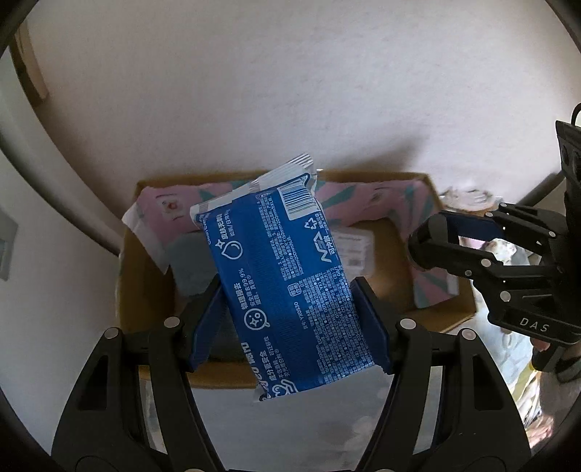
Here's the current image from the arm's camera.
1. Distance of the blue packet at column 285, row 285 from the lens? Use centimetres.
Somewhere near 10 centimetres.
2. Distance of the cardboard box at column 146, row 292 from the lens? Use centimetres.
Somewhere near 18 centimetres.
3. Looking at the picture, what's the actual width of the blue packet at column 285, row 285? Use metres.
0.06 metres wide.
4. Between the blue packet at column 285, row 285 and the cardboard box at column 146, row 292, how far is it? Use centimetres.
16 centimetres
